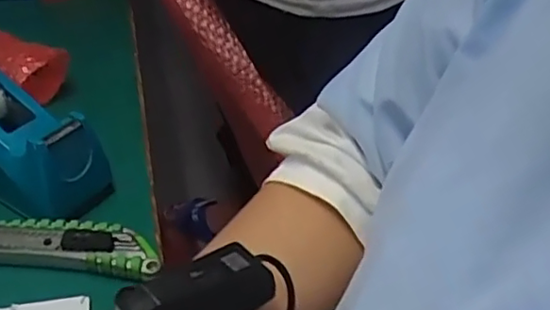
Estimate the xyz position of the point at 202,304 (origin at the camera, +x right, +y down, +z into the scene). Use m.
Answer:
(-0.031, 0.064, 0.260)

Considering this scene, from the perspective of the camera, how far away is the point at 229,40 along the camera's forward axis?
71.1 cm

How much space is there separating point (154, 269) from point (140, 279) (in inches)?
0.41

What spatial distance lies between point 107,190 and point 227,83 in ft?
1.053

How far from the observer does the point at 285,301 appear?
11.70 inches

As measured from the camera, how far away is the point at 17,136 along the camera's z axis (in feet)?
1.360

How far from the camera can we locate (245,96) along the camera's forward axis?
0.730 m

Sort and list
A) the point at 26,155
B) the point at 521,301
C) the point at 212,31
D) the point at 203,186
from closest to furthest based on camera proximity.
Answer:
the point at 521,301, the point at 26,155, the point at 212,31, the point at 203,186

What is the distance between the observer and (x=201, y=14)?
0.704 meters

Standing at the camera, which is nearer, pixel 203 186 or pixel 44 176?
pixel 44 176

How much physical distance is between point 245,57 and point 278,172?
0.370 metres

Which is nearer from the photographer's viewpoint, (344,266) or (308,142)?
(344,266)

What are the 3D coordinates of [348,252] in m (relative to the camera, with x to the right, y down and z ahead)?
(0.039, 0.052, 0.327)

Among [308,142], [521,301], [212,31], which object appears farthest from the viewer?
[212,31]

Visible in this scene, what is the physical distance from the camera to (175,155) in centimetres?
133.2

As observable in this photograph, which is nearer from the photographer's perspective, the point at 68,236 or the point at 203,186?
the point at 68,236

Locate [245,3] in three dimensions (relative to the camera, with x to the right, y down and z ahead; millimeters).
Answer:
(-35, -178, 712)

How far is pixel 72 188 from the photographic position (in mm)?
419

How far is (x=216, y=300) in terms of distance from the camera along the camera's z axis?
264 millimetres

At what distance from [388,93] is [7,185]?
10.91 inches

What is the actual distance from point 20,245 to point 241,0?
0.421 meters

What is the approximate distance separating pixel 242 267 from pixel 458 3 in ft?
0.497

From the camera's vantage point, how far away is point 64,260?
38.7cm
